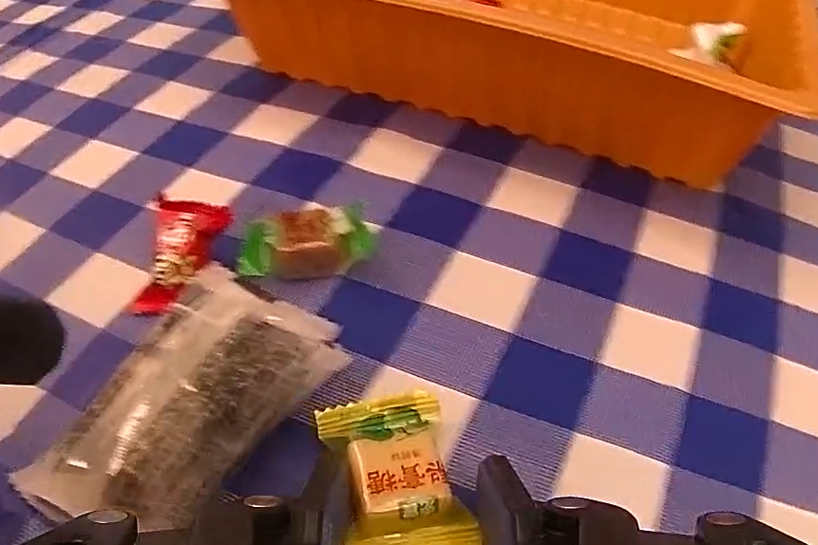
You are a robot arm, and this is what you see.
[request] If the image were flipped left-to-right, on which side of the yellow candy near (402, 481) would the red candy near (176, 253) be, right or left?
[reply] right
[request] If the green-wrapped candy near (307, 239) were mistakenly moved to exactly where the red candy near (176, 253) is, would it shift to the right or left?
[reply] left
